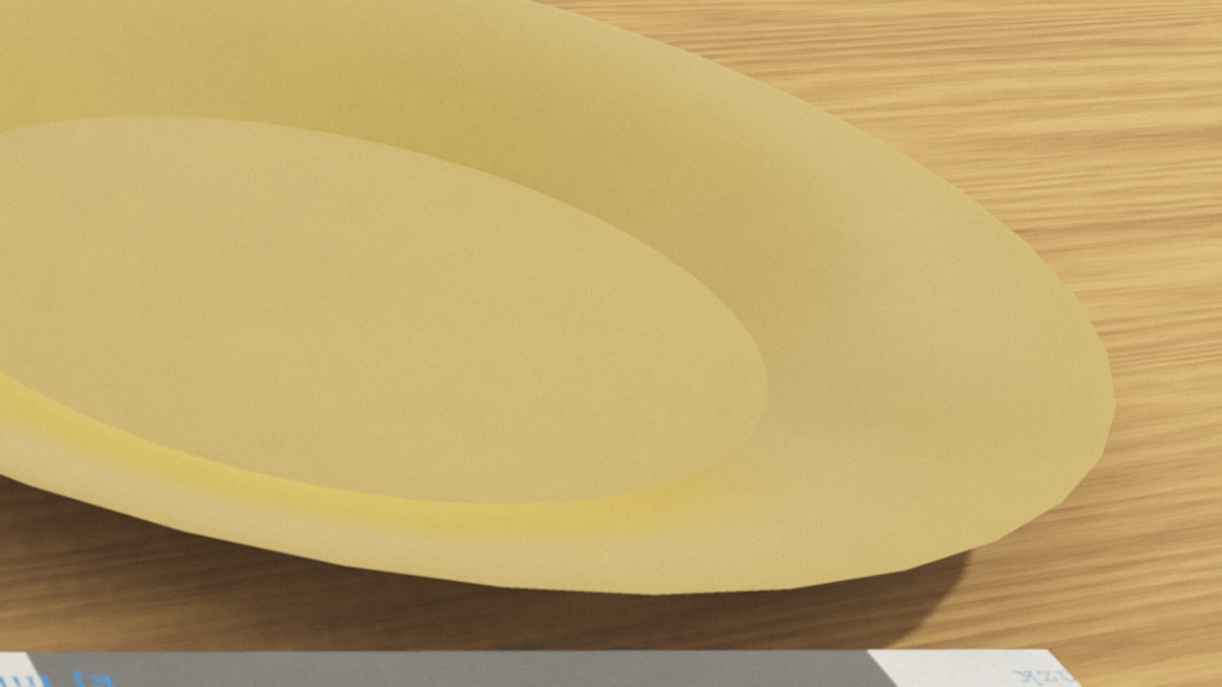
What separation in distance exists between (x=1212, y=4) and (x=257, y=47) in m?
0.24

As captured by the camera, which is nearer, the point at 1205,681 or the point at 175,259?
the point at 1205,681

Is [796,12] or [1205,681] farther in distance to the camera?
[796,12]

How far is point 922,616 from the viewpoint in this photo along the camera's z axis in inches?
22.91

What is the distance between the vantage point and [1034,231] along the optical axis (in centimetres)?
72.4

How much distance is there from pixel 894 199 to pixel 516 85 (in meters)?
0.06

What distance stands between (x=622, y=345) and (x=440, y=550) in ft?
0.34

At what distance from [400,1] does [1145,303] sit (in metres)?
0.13

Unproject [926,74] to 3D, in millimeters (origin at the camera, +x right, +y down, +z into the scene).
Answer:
(56, -47, 785)

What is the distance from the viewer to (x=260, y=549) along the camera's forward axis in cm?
55.8

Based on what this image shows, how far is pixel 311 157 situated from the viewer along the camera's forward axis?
0.67 meters

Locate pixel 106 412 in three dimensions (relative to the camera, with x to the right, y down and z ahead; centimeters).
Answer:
(-6.5, 0.9, 57.5)

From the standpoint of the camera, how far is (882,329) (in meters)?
0.64

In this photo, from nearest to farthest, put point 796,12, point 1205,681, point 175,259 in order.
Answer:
point 1205,681 → point 175,259 → point 796,12

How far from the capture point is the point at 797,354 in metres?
0.64

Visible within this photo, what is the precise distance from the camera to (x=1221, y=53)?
83.4cm

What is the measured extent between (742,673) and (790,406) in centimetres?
15.8

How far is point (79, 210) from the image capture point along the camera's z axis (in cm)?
63.4

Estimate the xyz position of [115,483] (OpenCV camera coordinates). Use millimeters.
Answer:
(-59, 17, 532)

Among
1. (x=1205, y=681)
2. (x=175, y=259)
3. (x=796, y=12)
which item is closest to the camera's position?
(x=1205, y=681)

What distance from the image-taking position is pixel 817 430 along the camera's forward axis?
612mm

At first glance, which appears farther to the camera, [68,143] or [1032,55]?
[1032,55]
